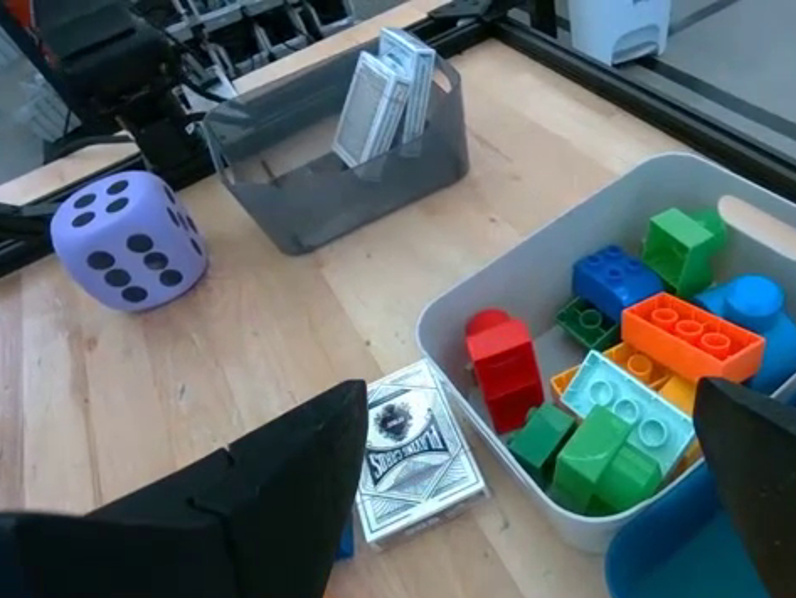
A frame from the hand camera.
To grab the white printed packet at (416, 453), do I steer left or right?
left

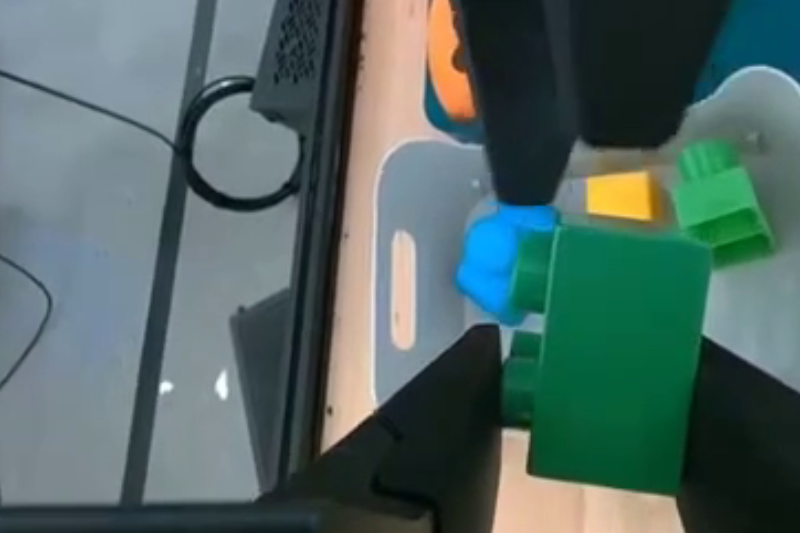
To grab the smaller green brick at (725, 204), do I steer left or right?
right

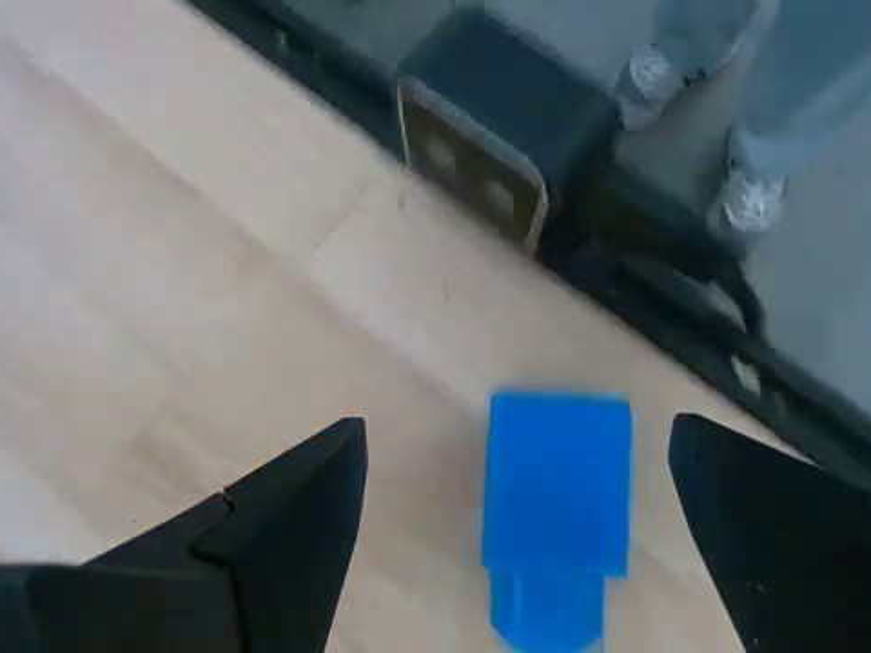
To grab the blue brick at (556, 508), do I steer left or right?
right

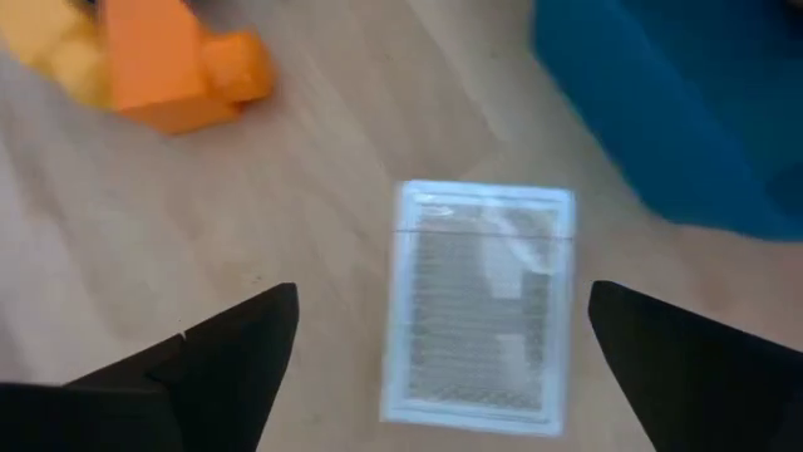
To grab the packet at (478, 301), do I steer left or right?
right

